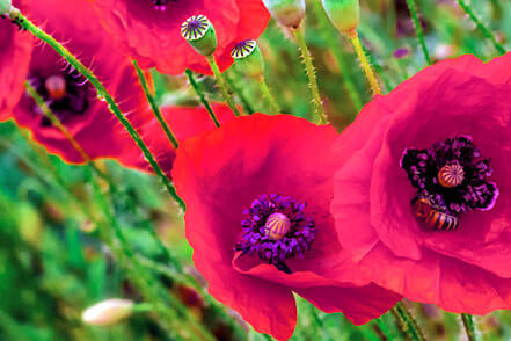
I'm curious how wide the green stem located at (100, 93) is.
0.2 centimetres.

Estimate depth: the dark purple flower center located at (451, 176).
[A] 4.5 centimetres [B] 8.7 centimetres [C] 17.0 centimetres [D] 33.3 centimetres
D

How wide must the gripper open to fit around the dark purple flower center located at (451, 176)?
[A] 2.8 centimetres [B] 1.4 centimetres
A

